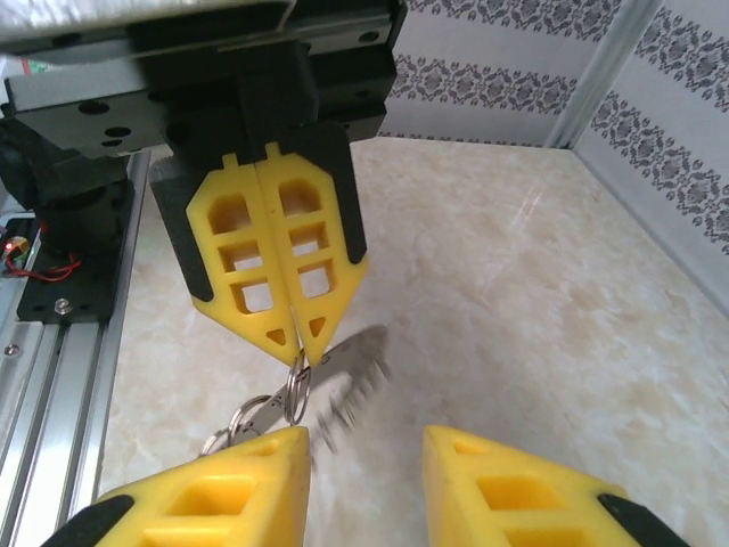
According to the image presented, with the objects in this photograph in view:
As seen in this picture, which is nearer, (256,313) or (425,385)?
(256,313)

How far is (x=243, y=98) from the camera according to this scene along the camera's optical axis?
0.112 meters

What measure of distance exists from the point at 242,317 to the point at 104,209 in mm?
352

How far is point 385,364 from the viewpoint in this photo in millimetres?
420

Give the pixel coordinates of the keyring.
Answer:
[297,391]

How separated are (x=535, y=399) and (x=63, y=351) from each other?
16.61 inches

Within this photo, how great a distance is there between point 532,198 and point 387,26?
60.9cm

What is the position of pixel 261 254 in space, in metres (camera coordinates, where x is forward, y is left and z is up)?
(0.124, 0.029, 0.007)

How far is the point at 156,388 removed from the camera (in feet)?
1.177

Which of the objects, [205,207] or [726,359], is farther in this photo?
[726,359]

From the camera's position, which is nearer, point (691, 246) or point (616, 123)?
point (691, 246)

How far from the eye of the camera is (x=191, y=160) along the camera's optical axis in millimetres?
114

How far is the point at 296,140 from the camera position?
11.7cm

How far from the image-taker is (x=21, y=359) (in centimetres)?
35.2

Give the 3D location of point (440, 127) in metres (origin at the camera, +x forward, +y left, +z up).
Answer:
(0.806, -0.136, 0.272)

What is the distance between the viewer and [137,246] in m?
0.456

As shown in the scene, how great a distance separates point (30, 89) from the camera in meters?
0.101

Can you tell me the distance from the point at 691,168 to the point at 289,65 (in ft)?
2.448
